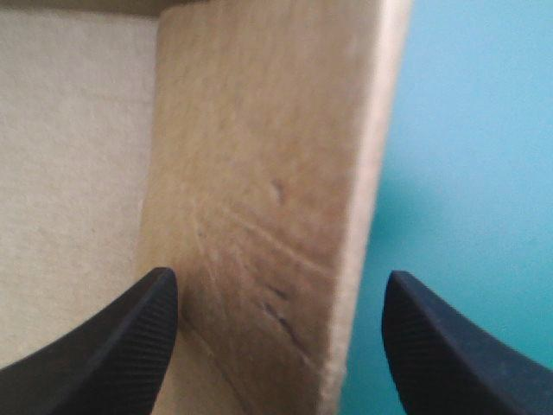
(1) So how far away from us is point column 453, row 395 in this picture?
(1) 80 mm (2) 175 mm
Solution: 1
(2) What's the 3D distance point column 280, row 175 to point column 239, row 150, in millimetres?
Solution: 19 mm.
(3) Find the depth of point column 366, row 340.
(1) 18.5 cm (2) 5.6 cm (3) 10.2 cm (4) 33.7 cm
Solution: 1
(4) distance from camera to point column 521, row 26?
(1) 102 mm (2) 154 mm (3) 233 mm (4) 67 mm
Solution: 2
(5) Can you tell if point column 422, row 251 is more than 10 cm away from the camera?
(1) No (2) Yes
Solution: 2
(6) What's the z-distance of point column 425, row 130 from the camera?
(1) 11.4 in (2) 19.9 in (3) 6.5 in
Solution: 3
